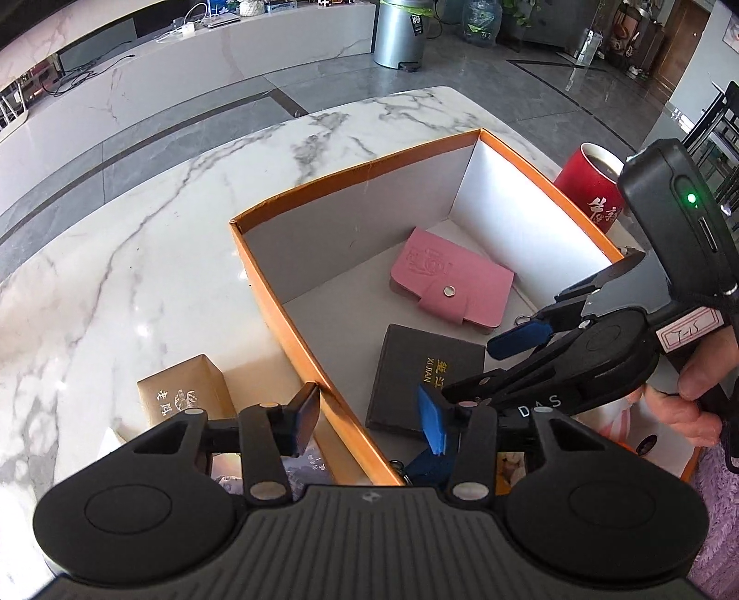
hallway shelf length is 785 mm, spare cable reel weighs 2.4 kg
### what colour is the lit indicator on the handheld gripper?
The indicator light is green.

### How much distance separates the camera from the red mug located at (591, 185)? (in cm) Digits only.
30.6

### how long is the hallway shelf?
The hallway shelf is 785 mm long.

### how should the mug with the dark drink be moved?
keep it upright, move slowly

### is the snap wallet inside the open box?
Yes, the snap wallet is inside the open box.

